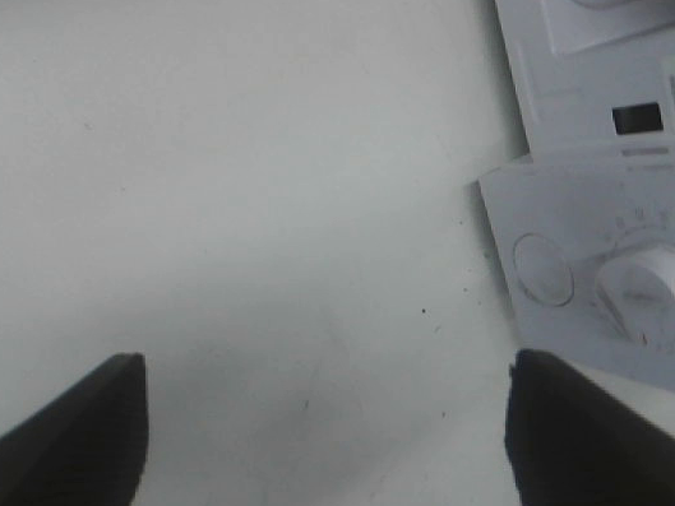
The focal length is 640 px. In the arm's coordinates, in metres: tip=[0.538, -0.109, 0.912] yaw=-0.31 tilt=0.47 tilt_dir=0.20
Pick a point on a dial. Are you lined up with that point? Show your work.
Dial: pixel (655, 296)
Where the gripper would land: (164, 257)
Error right in the image ~ 0.144 m
Error up in the image ~ -0.004 m
Image right, in the arm's axes = (cos(yaw), sin(yaw)) = (cos(-0.31), sin(-0.31)) = (0.952, -0.305)
Image up, in the arm's axes = (-sin(yaw), cos(yaw)) = (0.305, 0.952)
Move = error right * image right + error up * image up = 0.144 * (0.952, -0.305) + (-0.004) * (0.305, 0.952) = (0.136, -0.048) m
New position = tip + move = (0.538, -0.109) + (0.136, -0.048) = (0.674, -0.157) m
Length of the move = sqrt(0.136**2 + (-0.048)**2) = 0.144 m
Lined up (within 0.02 m)? 0.144 >= 0.02, so no
